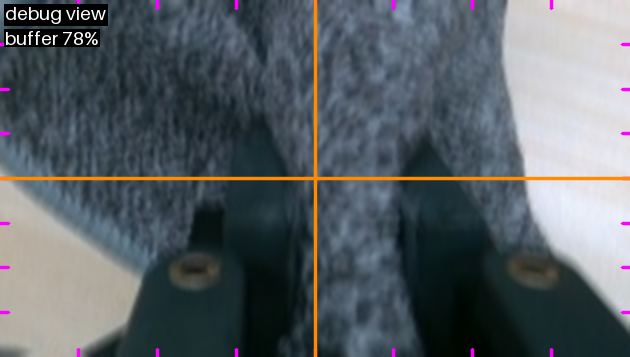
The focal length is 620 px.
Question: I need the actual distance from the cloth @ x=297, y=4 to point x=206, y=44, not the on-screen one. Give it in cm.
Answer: About 2.4 cm apart.

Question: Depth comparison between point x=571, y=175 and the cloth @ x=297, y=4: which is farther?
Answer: The more distant is point x=571, y=175.

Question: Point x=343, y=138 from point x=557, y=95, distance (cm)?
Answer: It's about 15.1 cm.

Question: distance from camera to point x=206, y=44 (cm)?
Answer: Roughly 11.0 cm.

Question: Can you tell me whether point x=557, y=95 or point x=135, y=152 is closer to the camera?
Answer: Closer: point x=135, y=152

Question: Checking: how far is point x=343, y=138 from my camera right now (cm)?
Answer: About 8.6 cm.

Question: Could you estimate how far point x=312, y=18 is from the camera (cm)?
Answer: About 9.1 cm from the camera.

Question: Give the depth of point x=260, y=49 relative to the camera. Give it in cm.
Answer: 10.7 cm, roughly.

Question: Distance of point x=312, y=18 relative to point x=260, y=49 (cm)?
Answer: Close to 1.8 cm.

